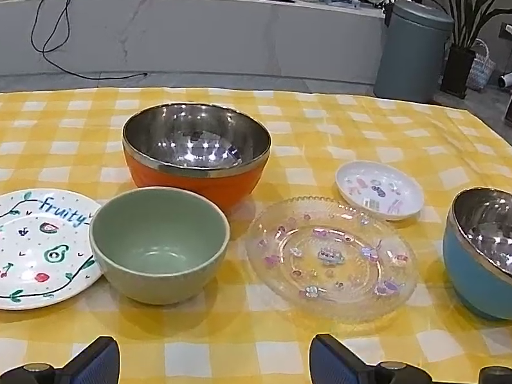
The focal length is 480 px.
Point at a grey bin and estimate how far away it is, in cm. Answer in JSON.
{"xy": [415, 49], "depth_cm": 158.9}
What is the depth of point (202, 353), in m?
0.320
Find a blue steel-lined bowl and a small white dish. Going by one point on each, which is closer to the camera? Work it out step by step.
Blue steel-lined bowl: at (509, 253), depth ≈ 36.6 cm
Small white dish: at (381, 189), depth ≈ 49.5 cm
Compare the depths: 36.6 < 49.5
Closer: blue steel-lined bowl
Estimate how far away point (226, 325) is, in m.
0.340
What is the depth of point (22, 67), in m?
1.660
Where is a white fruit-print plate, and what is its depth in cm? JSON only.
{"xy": [22, 250], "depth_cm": 37.5}
